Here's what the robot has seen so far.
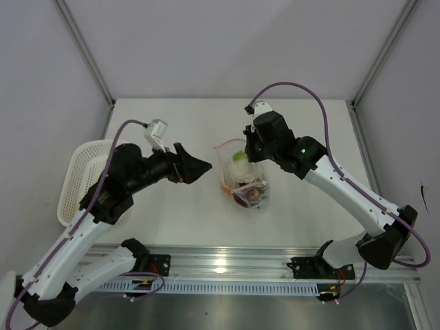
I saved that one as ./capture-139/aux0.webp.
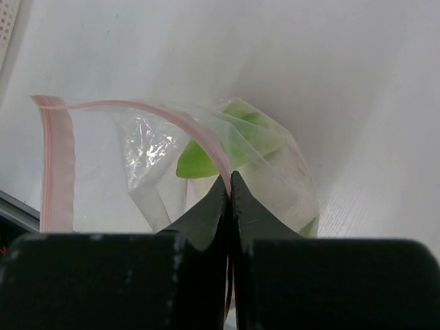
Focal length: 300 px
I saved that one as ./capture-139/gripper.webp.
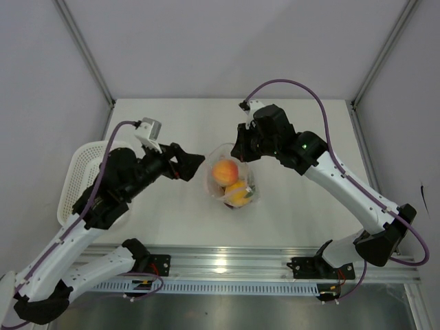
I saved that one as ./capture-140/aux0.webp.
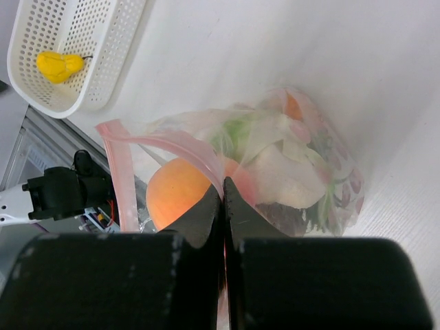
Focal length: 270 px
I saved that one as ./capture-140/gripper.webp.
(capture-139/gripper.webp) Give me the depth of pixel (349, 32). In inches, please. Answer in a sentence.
That's 14.9 inches.
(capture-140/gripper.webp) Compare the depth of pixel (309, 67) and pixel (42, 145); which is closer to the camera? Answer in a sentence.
Pixel (309, 67) is nearer.
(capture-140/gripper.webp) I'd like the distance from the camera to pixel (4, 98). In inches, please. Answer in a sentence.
It's 24.1 inches away.
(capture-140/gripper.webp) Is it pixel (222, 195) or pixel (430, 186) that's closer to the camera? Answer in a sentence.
It's pixel (222, 195).
